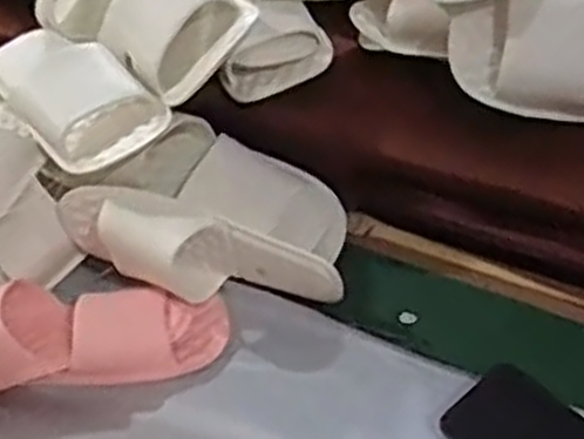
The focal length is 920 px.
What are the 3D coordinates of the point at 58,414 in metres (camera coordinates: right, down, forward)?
(-0.182, 0.153, 0.741)

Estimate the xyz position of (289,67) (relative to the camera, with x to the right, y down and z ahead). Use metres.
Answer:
(-0.002, -0.134, 0.819)

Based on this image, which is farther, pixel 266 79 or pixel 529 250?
pixel 266 79

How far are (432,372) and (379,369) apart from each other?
4.1 centimetres

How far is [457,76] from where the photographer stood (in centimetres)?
74.3

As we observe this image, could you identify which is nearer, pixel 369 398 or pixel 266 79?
pixel 369 398

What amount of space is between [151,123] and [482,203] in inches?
10.83

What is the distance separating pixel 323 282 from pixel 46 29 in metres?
0.37

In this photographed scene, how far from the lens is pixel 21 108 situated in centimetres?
79.4

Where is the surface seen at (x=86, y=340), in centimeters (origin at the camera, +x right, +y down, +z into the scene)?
(-15.8, 9.4, 73.1)

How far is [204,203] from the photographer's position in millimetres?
822

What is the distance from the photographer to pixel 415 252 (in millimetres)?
812

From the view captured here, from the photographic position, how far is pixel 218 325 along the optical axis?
0.76m

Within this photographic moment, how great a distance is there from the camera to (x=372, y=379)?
2.295ft

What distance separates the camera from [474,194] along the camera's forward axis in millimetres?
730

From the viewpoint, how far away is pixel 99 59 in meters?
0.78

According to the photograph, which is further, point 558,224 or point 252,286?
point 252,286

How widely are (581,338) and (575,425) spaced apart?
11.1cm

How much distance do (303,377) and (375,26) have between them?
316 mm

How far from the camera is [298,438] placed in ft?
2.18

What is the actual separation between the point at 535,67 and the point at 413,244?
19.0cm
